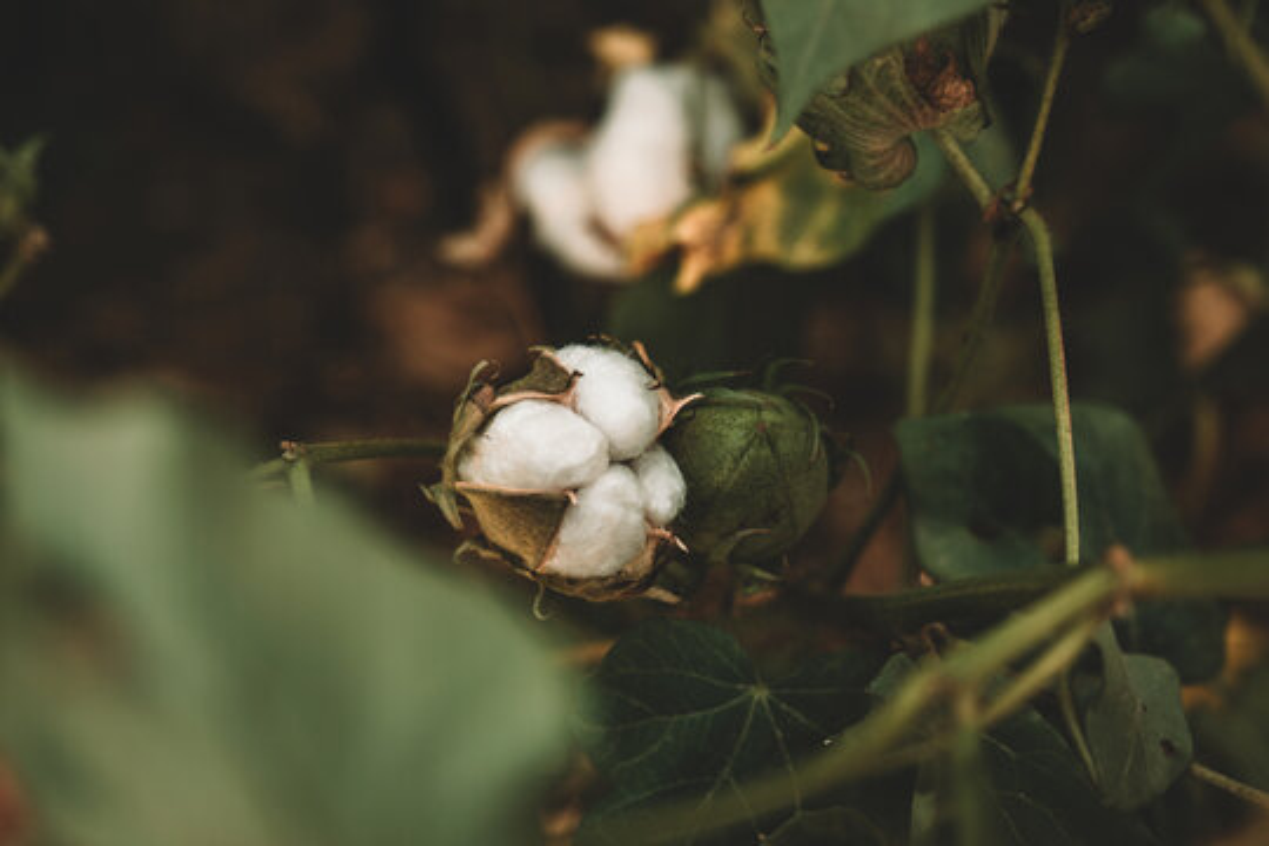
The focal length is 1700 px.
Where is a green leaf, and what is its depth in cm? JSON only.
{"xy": [1023, 511], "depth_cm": 35.4}
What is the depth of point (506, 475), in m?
0.28
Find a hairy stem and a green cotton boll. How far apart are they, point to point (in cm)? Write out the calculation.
Hairy stem: at (1051, 327), depth: about 30.1 cm
Green cotton boll: at (748, 473), depth: about 29.7 cm
Gap in the image plane: about 6.0 cm
Depth gap = 30.1 - 29.7 = 0.4 cm
Straight-line distance = sqrt(gap in the image plane^2 + depth gap^2) = sqrt(6.0^2 + 0.4^2) = 6.0 cm
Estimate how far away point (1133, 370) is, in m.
0.49
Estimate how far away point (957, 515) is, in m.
0.35
